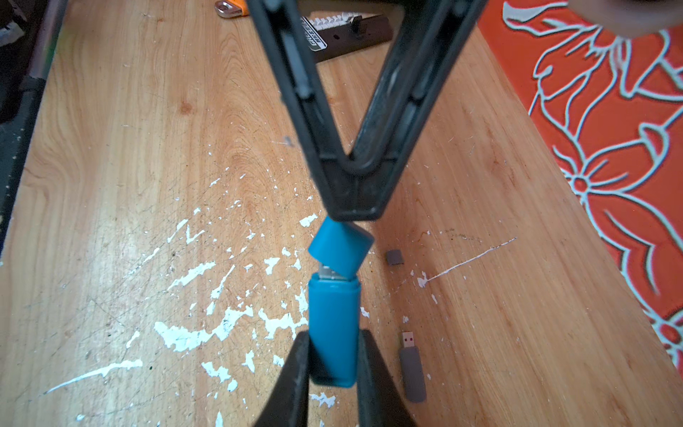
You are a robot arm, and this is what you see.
Along the viewing direction, how far away is the surface at (254, 195)? Roughly is fine.
It's 250 millimeters away.
Length of the straight line joining the surface at (460, 166) and the surface at (513, 223)? Roughly is fine.
Just about 108 millimeters.
whether the surface at (94, 367) is farther from the viewer than the surface at (513, 223)
No
Find the depth of the surface at (106, 163). Roughly is fine.
Roughly 220 millimeters from the viewpoint.
Depth order question: does the surface at (180, 96) come after the surface at (460, 166) going away from the camera?
No
Please determine how far apart the surface at (254, 195) and the surface at (56, 26) are. Roughly is fine.
Estimated: 279 millimeters.
the depth at the surface at (56, 26)? Roughly is fine.
Depth: 259 millimeters.
Determine the distance from the surface at (106, 163) to the surface at (94, 367). Roughly is fine.
~158 millimeters
